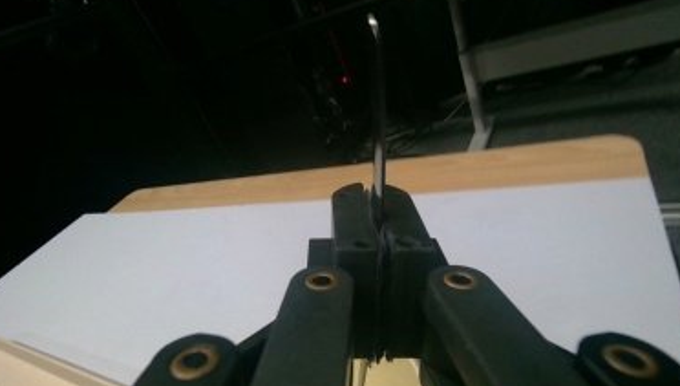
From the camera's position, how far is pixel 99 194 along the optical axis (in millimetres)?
1259

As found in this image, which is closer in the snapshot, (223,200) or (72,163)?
(223,200)

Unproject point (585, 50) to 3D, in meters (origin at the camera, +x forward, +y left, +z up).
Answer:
(1.399, -0.863, 0.501)

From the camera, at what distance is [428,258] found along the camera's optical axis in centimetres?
7.5

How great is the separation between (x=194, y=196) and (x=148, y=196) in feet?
0.44

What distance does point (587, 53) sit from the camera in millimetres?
1406

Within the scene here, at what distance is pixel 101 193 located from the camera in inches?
49.91

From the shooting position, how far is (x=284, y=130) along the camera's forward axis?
5.669 feet

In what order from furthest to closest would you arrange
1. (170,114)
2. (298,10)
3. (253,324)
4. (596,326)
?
(298,10) > (170,114) > (253,324) > (596,326)

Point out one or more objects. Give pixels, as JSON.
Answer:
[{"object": "handle", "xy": [377, 110]}]

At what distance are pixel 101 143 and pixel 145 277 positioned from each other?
3.429 ft

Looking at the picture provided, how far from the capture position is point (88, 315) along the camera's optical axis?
16.19 inches

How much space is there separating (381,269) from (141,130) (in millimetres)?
1524

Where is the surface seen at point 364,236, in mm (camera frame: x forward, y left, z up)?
(80, -5, -9)

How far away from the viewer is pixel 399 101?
1.93 metres

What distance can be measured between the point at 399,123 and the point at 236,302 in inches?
69.77

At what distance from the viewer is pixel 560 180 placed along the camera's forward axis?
1.131 feet

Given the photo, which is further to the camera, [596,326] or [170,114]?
[170,114]
